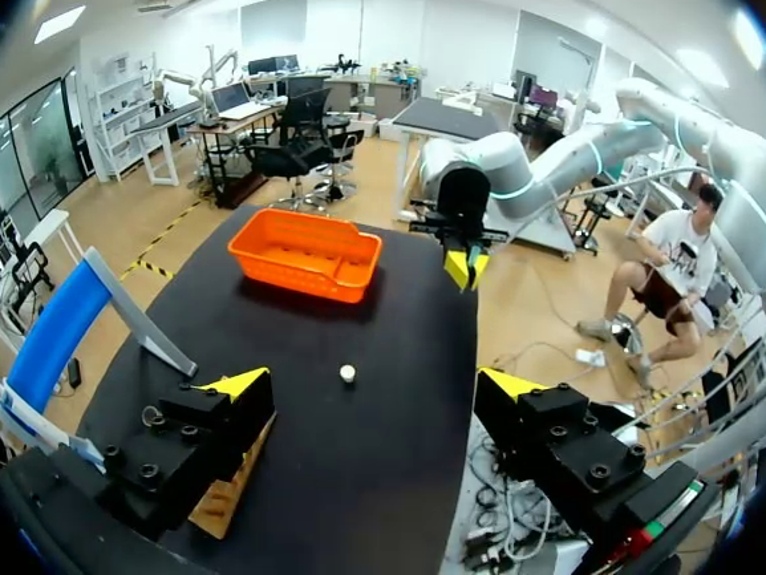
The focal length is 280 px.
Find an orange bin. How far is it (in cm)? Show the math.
Pixel: (307, 252)
Opposite edges: (293, 292), (313, 214)
Span in pixels = sqrt((313 - 293)^2 + (292 - 214)^2) = 81 px
True span: about 17.2 cm
Depth = focal length * true span / span in pixels = 280 * 17.2 / 81 = 59.5 cm
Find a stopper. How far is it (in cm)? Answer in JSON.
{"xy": [348, 371], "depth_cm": 42.3}
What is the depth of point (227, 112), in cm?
173.3
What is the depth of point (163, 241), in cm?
180.3
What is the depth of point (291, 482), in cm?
30.7
